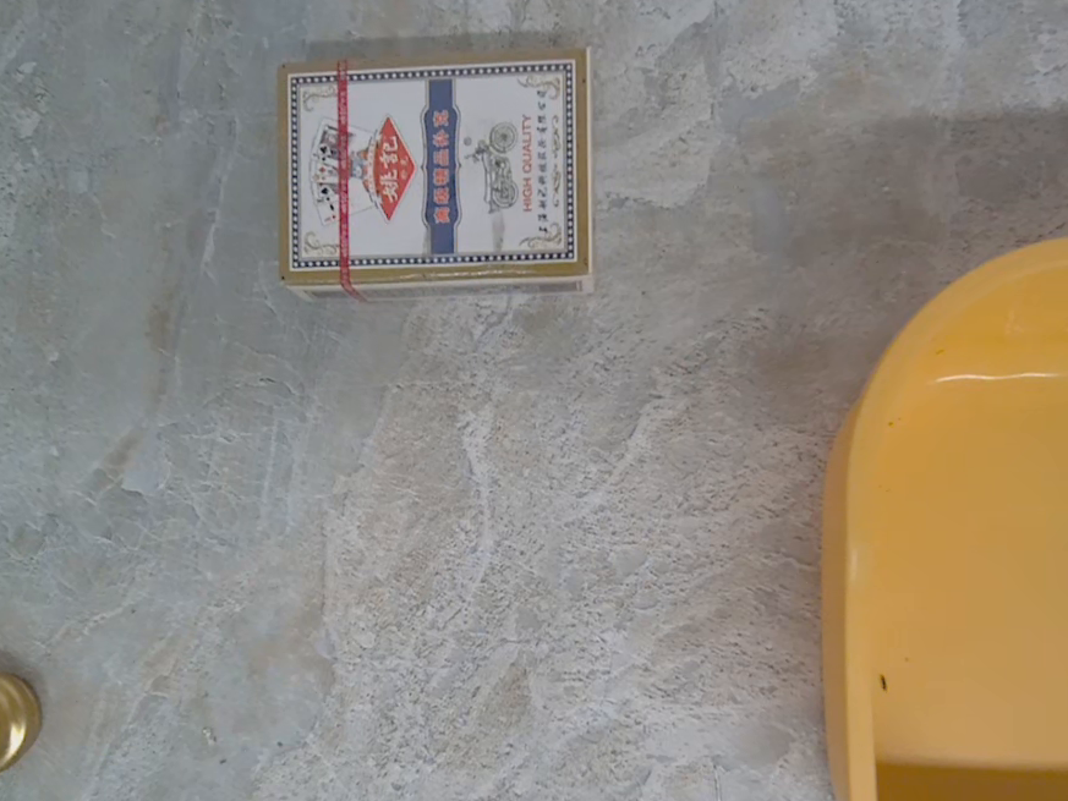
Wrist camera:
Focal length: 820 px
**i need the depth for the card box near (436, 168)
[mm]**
225 mm

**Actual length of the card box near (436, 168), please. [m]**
0.085 m

